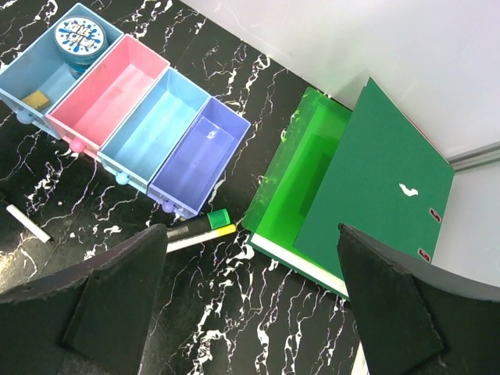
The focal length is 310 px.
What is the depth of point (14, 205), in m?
0.412
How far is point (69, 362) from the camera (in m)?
0.073
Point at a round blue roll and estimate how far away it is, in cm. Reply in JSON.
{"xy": [80, 37], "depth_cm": 41.2}
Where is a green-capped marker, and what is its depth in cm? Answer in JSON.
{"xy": [194, 225], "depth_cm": 47.8}
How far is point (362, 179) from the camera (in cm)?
46.5
